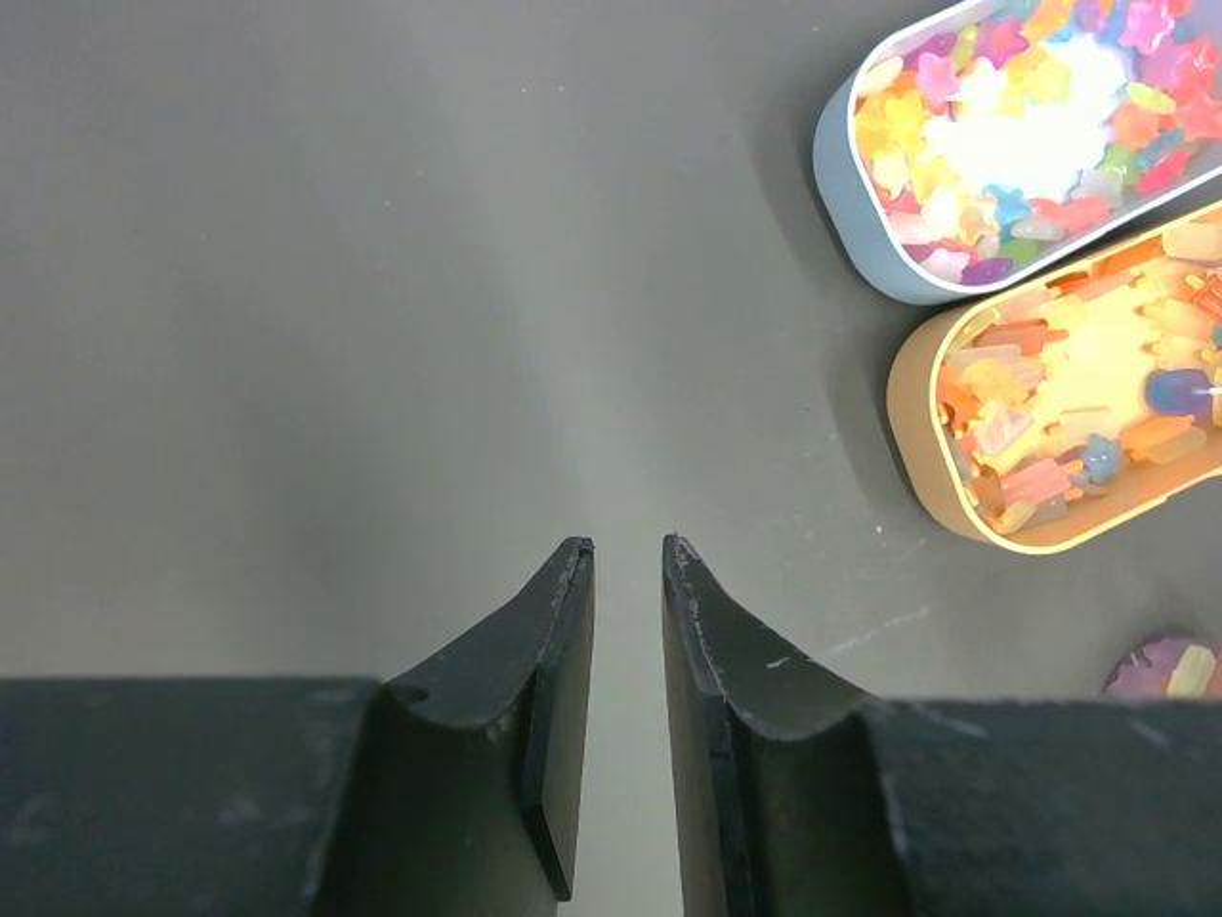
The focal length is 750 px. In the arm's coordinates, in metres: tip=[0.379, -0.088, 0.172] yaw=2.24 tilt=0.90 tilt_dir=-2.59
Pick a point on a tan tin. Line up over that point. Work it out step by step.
Tan tin: at (917, 423)
Spot straight below the gripper: (574, 515)
Error right in the image ≈ 0.133 m
Error up in the image ≈ 0.035 m
Image right, in the arm's axes = (cos(yaw), sin(yaw)) = (cos(2.24), sin(2.24)) = (-0.620, 0.784)
Image up, in the arm's axes = (-sin(yaw), cos(yaw)) = (-0.784, -0.620)
Move = error right * image right + error up * image up = 0.133 * (-0.620, 0.784) + 0.035 * (-0.784, -0.620) = (-0.110, 0.083) m
Goal = tip + move = (0.379, -0.088) + (-0.110, 0.083) = (0.269, -0.005) m
Length of the move = sqrt((-0.110)^2 + 0.083^2) = 0.138 m
Lined up already (within 0.02 m)? 0.138 >= 0.02, so no
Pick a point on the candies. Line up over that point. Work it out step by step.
Candies: at (955, 98)
Spot straight below the gripper: (574, 515)
Error right in the image ≈ 0.153 m
Error up in the image ≈ 0.167 m
Image right, in the arm's axes = (cos(yaw), sin(yaw)) = (cos(2.24), sin(2.24)) = (-0.620, 0.784)
Image up, in the arm's axes = (-sin(yaw), cos(yaw)) = (-0.784, -0.620)
Move = error right * image right + error up * image up = 0.153 * (-0.620, 0.784) + 0.167 * (-0.784, -0.620) = (-0.226, 0.016) m
Goal = tip + move = (0.379, -0.088) + (-0.226, 0.016) = (0.153, -0.072) m
Length of the move = sqrt((-0.226)^2 + 0.016^2) = 0.227 m
Lined up already (within 0.02 m)? 0.227 >= 0.02, so no
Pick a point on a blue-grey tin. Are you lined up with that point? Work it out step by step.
Blue-grey tin: at (841, 161)
Spot straight below the gripper: (574, 515)
Error right in the image ≈ 0.098 m
Error up in the image ≈ 0.134 m
Image right, in the arm's axes = (cos(yaw), sin(yaw)) = (cos(2.24), sin(2.24)) = (-0.620, 0.784)
Image up, in the arm's axes = (-sin(yaw), cos(yaw)) = (-0.784, -0.620)
Move = error right * image right + error up * image up = 0.098 * (-0.620, 0.784) + 0.134 * (-0.784, -0.620) = (-0.166, -0.006) m
Goal = tip + move = (0.379, -0.088) + (-0.166, -0.006) = (0.213, -0.094) m
Length of the move = sqrt((-0.166)^2 + (-0.006)^2) = 0.166 m
Lined up (within 0.02 m)? 0.166 >= 0.02, so no
